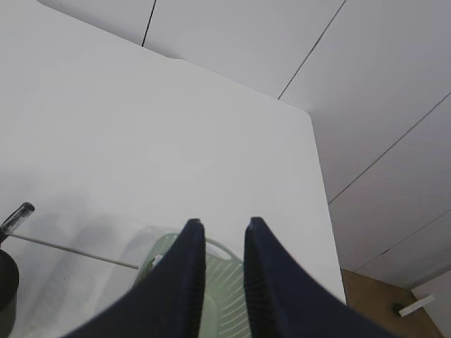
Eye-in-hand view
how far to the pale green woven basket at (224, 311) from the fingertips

423 millimetres

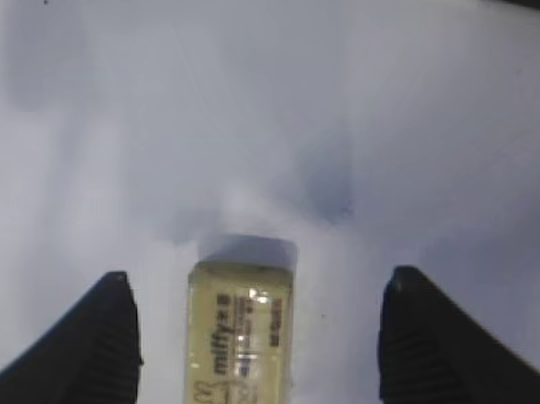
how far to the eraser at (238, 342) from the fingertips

22 millimetres

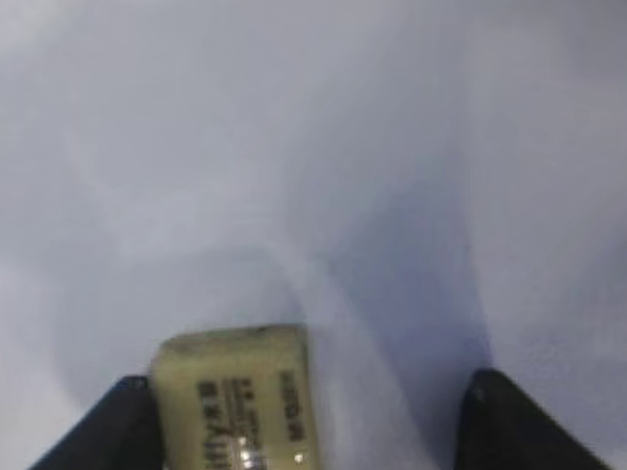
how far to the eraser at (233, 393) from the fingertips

13 millimetres

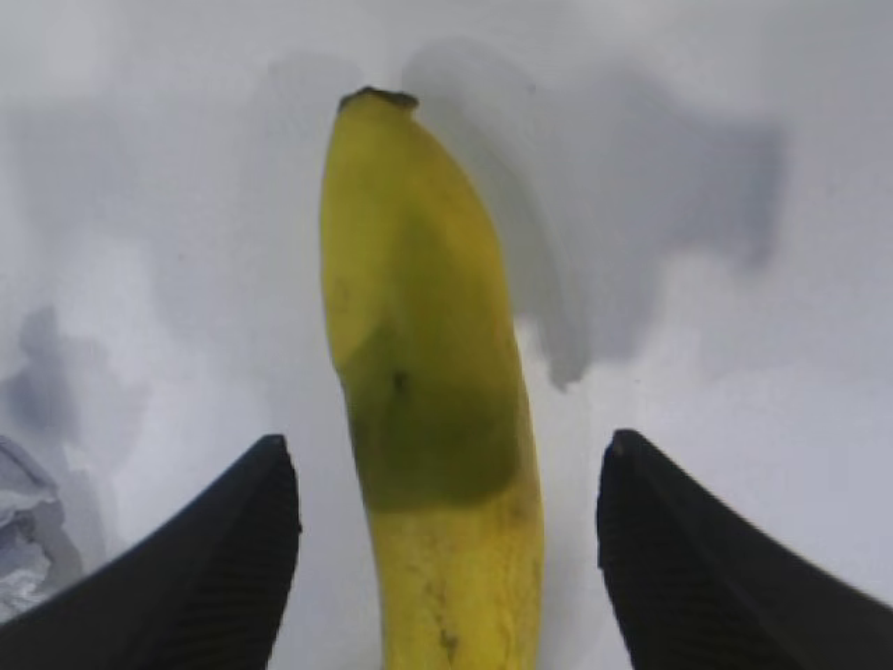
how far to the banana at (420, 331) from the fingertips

24 millimetres

